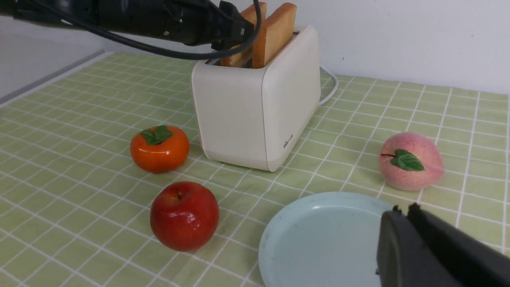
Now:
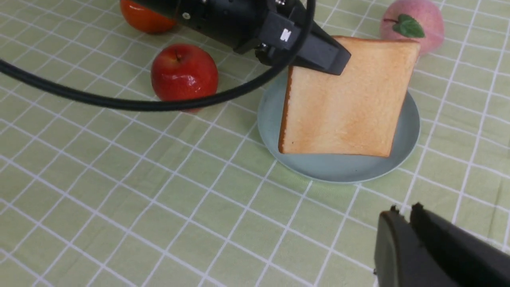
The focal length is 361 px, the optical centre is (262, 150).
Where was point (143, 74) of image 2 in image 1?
[144, 213]
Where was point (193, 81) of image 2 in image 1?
[192, 218]
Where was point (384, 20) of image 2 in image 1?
[381, 155]
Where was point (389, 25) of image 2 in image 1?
[387, 160]
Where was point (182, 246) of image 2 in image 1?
out of view
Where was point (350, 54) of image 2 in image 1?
moved
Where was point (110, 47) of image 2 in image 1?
[116, 187]
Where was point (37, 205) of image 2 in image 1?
out of view
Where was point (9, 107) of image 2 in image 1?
[4, 249]
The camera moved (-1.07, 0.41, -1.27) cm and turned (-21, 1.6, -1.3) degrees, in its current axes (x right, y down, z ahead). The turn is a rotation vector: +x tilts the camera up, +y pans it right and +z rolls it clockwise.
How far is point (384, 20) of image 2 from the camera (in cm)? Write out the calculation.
In image 1: (381, 155)
Lens distortion: small
Corrected for the turn = (381, 155) rotated by (21, -1.6, 1.3) degrees = (378, 21)
Shift in x = 378 − 384 = -6 px, too small to triangulate
Estimated depth ≈ 47.1 cm
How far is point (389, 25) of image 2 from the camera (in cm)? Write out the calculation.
In image 1: (387, 160)
Lens distortion: small
Corrected for the turn = (387, 160) rotated by (21, -1.6, 1.3) degrees = (384, 26)
Shift in x = 384 − 389 = -5 px, too small to triangulate
Estimated depth ≈ 46.3 cm
